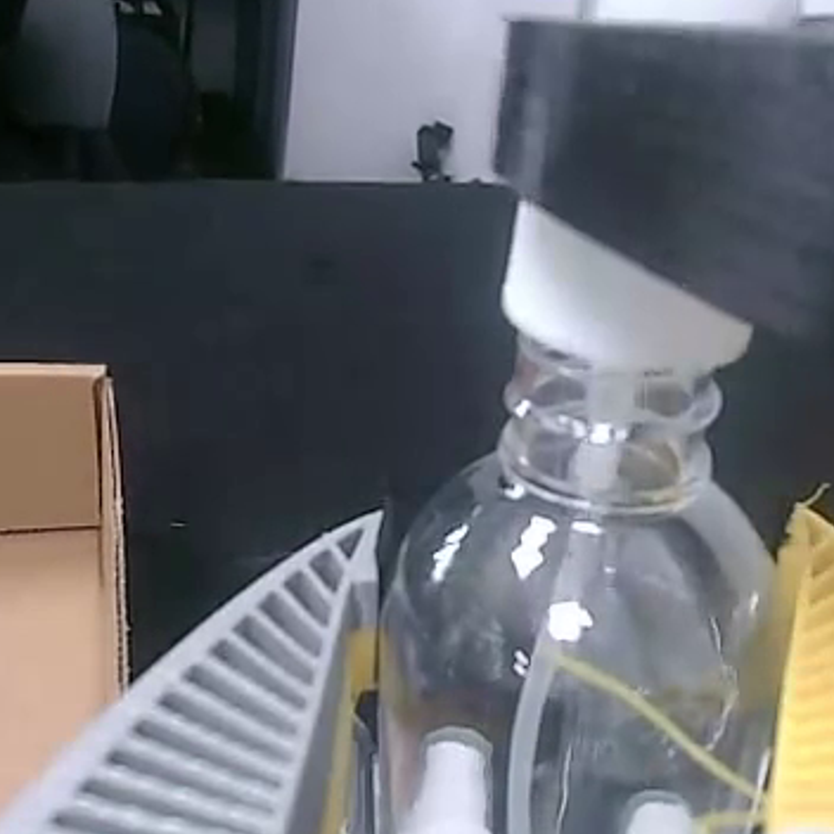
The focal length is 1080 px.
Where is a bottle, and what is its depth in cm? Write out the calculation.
Location: (581, 584)
Edges: (382, 652), (742, 652)
Apparent size = 742 − 382 = 360 px
True size ≈ 3.7 cm
Distance from the camera = focal length × true size ÷ apparent size = 1080 × 3.7 ÷ 360 = 11.1 cm
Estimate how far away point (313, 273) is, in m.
0.470
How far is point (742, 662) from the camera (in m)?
0.109
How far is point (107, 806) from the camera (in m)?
0.081
